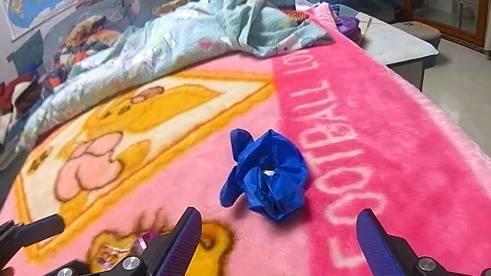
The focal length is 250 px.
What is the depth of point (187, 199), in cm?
22.0
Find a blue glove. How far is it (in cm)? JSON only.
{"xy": [270, 173], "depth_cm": 19.3}
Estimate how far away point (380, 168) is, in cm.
20.8
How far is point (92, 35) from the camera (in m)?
1.46
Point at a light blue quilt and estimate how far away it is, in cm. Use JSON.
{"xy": [206, 29], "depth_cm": 45.2}
